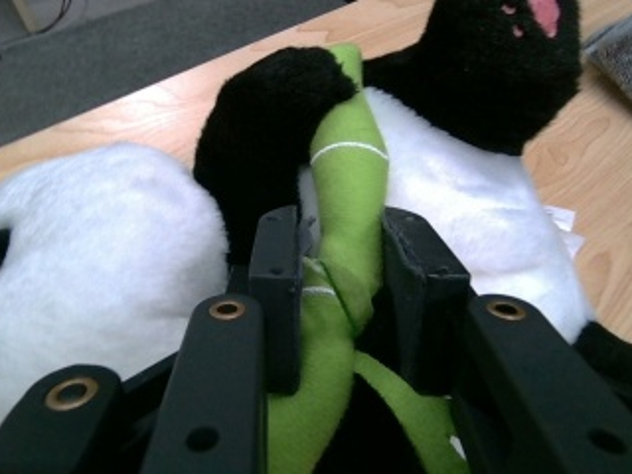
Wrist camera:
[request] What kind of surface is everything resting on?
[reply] A light wooden tabletop
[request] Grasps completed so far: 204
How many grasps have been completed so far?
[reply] So far, 204 grasps have been completed.
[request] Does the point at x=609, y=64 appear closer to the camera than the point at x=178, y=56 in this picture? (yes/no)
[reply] yes
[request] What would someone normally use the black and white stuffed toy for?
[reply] Cuddling or playing
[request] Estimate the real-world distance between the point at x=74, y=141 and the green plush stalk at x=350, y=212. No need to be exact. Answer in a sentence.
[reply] The real-world distance between the point at x=74, y=141 and the green plush stalk at x=350, y=212 is approximately 210 mm.
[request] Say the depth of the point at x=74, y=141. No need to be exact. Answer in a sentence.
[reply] From the lens, the point at x=74, y=141 is about 240 mm away.
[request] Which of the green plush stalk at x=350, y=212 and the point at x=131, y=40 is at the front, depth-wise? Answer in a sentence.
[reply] Looking at the green plush stalk at x=350, y=212 and the point at x=131, y=40, the camera sits closer to the green plush stalk at x=350, y=212.
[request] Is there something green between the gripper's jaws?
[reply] Yes, there is.
